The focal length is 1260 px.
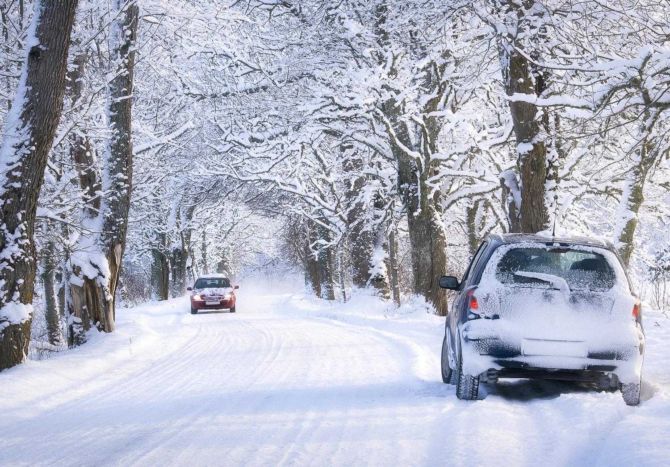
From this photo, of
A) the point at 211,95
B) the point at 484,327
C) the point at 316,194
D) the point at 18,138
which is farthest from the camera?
the point at 316,194

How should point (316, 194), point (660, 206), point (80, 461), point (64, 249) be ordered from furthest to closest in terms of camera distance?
1. point (316, 194)
2. point (660, 206)
3. point (64, 249)
4. point (80, 461)

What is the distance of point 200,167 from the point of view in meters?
48.2

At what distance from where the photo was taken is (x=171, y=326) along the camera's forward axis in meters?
39.4

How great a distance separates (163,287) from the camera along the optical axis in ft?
236

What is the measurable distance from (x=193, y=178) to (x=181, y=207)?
2075cm

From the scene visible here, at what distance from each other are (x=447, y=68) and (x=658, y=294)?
28.2 ft

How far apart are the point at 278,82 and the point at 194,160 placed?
422 inches

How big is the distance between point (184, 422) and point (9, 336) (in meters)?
6.21

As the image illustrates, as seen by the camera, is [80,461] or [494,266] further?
[494,266]

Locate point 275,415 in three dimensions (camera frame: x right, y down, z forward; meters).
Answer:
(-0.58, 1.79, 12.41)

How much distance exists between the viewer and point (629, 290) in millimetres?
12773

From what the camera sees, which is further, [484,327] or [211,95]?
[211,95]

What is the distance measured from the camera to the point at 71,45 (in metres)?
26.4

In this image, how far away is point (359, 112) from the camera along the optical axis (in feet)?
109

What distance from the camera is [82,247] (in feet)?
87.4

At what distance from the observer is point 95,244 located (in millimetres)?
26875

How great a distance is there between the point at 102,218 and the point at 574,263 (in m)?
15.6

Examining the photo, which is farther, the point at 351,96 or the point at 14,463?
the point at 351,96

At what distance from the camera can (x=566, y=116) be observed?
90.0 ft

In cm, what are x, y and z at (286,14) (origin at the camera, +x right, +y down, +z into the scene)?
(-138, -631, 3622)

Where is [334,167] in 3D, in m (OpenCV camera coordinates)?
(-0.01, -2.67, 50.69)

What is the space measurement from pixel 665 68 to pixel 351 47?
19.9 meters
